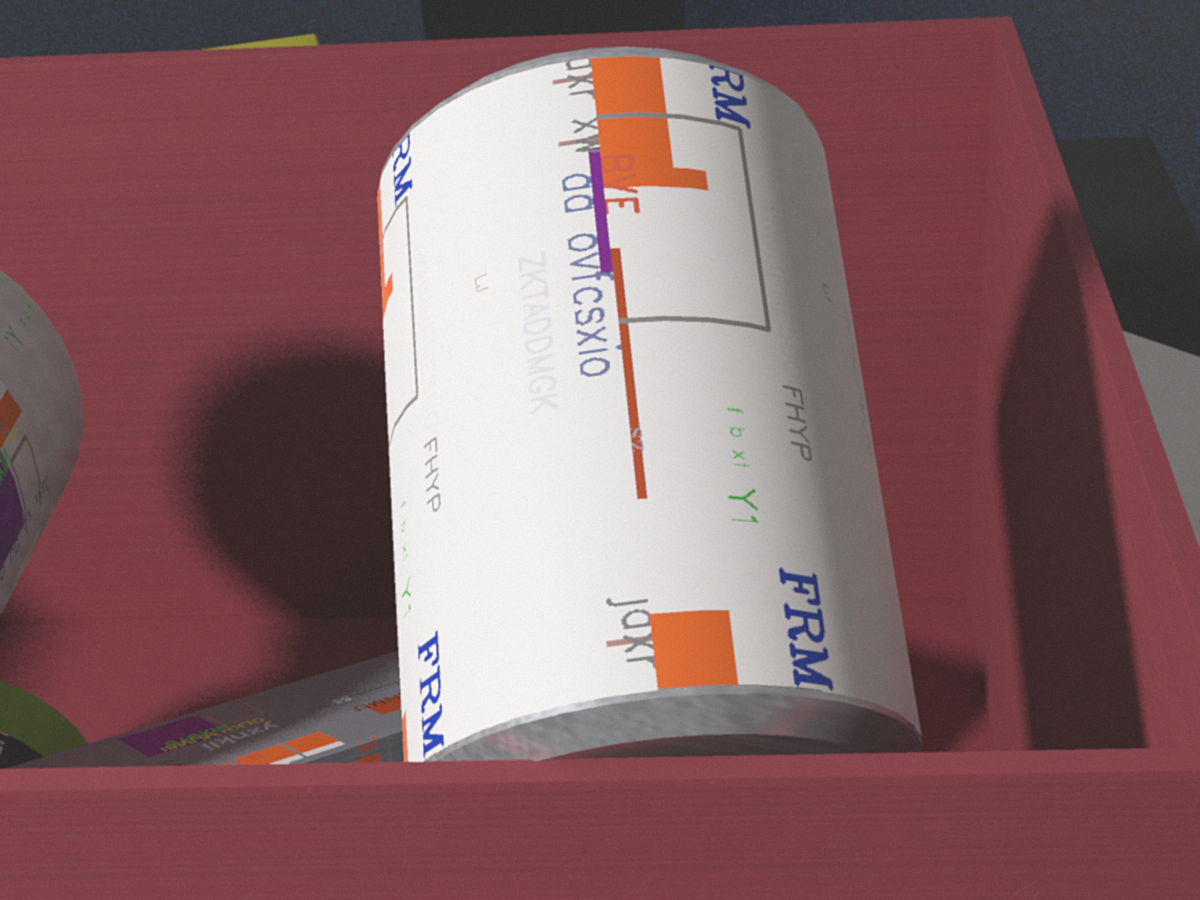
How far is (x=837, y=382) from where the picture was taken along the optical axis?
0.298 m

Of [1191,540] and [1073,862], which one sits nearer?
[1073,862]

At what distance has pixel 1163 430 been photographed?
2.083 feet

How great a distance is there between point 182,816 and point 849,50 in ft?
0.905

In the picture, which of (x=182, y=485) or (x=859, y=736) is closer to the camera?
(x=859, y=736)

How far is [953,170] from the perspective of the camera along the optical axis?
49.2 centimetres

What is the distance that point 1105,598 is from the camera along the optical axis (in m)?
0.350

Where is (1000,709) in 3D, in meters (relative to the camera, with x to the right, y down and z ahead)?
(0.097, 0.063, 0.496)

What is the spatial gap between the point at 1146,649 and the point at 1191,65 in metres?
2.320

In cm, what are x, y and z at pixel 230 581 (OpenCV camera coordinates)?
(-10.3, 3.6, 56.8)

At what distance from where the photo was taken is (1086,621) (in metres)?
0.370

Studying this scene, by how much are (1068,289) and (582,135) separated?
0.397 ft

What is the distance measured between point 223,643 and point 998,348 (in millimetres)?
229

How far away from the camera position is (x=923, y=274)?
50.8cm

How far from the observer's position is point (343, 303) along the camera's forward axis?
519mm

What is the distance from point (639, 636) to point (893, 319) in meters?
0.266

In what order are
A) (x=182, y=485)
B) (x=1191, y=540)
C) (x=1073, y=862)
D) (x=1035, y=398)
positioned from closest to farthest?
(x=1073, y=862) → (x=1191, y=540) → (x=1035, y=398) → (x=182, y=485)

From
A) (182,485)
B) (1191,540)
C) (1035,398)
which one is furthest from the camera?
(182,485)

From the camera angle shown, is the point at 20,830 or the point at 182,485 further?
the point at 182,485

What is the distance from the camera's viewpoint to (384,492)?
0.550m

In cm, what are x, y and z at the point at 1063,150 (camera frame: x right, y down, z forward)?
(18.3, -11.8, 81.0)

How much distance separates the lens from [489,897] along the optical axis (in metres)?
0.275

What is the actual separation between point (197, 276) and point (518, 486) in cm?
25.9
